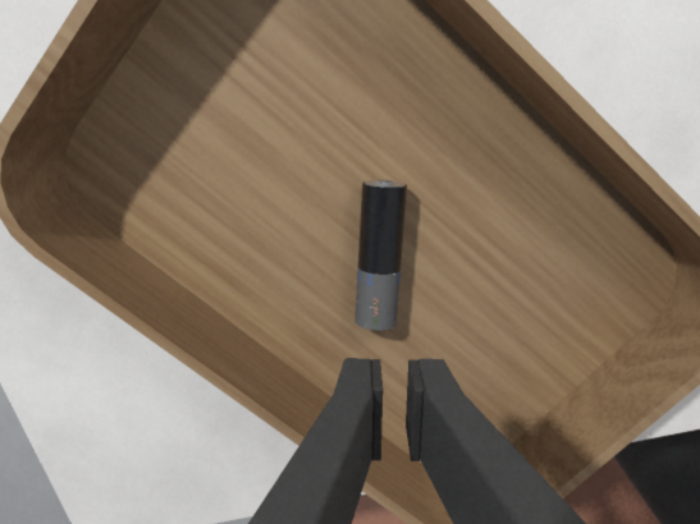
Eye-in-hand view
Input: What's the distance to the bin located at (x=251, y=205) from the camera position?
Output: Roughly 26.4 centimeters
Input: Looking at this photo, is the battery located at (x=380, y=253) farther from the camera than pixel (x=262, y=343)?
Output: No
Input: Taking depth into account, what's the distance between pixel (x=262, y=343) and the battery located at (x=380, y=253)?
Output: Roughly 8.5 centimeters
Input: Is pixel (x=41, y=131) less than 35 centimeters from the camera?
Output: Yes
